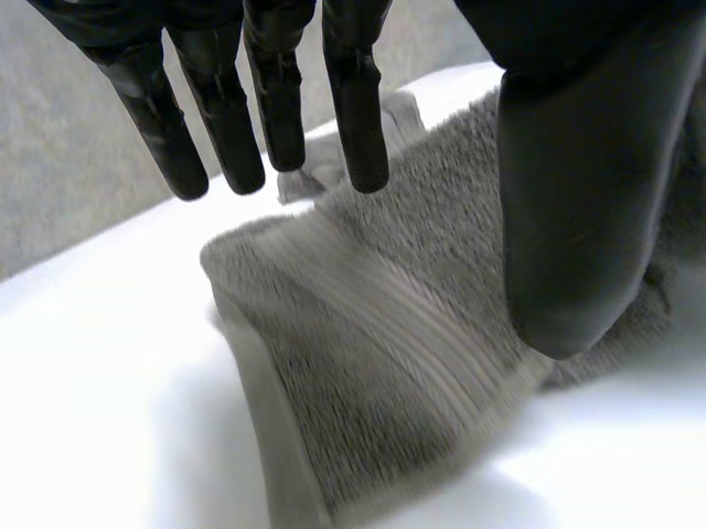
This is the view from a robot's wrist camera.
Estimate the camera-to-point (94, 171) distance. 58.0 cm
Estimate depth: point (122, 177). 60.4 cm
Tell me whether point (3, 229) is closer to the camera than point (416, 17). Yes
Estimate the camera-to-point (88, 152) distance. 57.2 cm
